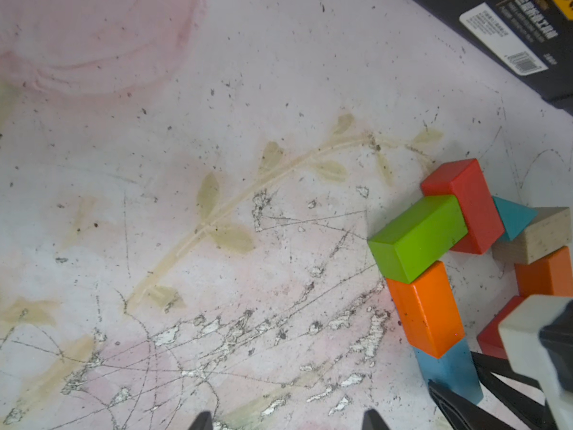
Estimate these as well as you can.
Check the length of the green brick near (x=417, y=239). Tell me briefly.

Approximately 6.8 centimetres.

For this image, determine the depth of the teal triangle near (x=513, y=220). Tell me briefly.

About 24.4 centimetres.

What's the 3D distance the teal triangle near (x=513, y=220) to the light blue brick near (x=448, y=371)? Tell me briefly.

That's roughly 11.8 centimetres.

Which lies at the greater depth: the green brick near (x=417, y=239) or the plain-wood brick near (x=540, y=235)? Tell me briefly.

The plain-wood brick is more distant.

